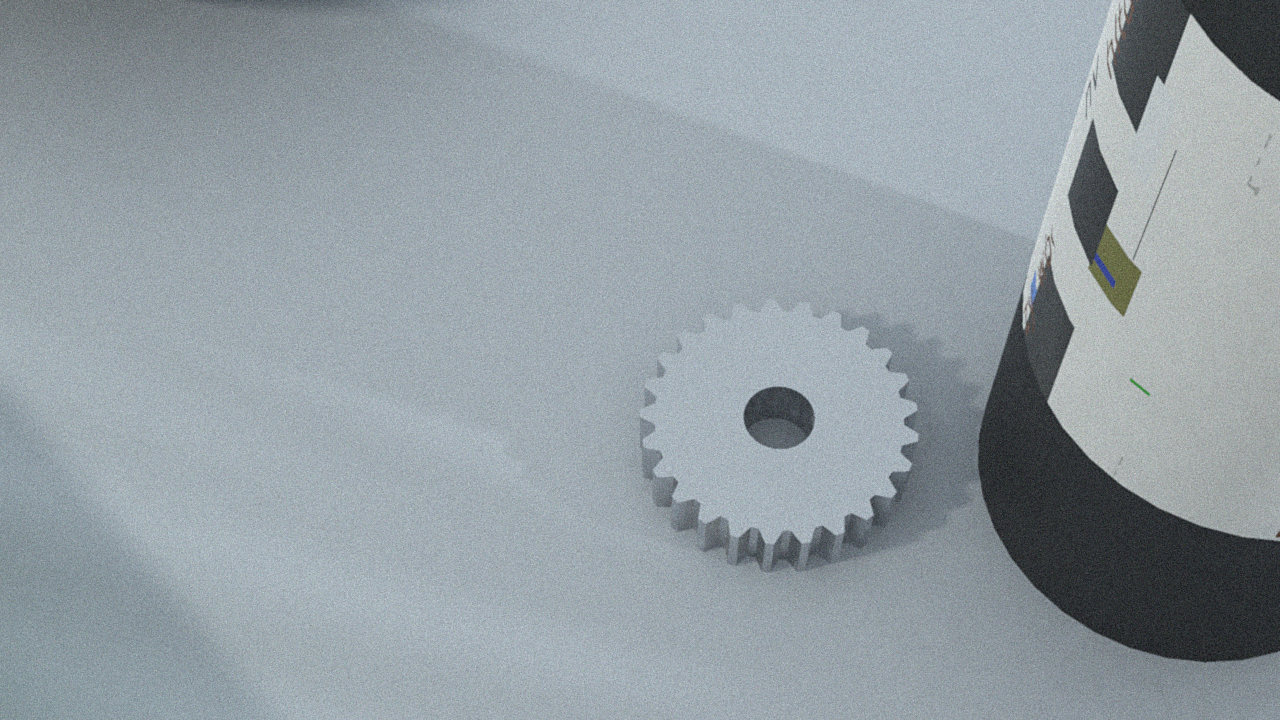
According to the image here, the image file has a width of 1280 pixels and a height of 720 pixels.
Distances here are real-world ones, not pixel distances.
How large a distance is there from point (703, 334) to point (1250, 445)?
0.09 m

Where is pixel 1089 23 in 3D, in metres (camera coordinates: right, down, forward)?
(0.076, -0.057, 0.331)

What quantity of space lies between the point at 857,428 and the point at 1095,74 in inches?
3.14

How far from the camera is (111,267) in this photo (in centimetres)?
30.7

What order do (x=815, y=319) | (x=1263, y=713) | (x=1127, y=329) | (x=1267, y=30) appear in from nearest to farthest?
(x=1267, y=30) < (x=1127, y=329) < (x=1263, y=713) < (x=815, y=319)

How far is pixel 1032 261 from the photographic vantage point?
0.826 ft

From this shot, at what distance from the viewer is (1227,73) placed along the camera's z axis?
182mm

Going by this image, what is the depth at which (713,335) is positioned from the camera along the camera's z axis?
289 millimetres

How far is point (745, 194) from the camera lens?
314 mm

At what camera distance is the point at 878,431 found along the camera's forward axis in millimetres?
281

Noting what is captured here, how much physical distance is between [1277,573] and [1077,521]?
0.085 feet

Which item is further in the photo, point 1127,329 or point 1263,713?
point 1263,713

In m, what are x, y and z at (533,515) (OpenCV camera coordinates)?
(-0.016, 0.023, 0.285)

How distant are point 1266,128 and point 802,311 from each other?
11.5cm

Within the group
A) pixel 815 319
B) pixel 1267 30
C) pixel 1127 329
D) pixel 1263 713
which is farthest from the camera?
pixel 815 319

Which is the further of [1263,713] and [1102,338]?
[1263,713]

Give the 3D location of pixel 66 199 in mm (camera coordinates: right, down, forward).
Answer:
(-92, -26, 313)

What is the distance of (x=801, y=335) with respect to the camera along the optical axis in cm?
28.9

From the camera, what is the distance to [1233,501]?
0.763 ft

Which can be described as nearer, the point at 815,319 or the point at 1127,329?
the point at 1127,329

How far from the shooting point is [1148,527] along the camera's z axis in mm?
246

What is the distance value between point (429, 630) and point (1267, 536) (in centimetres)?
11.4

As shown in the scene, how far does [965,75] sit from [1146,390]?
113 millimetres
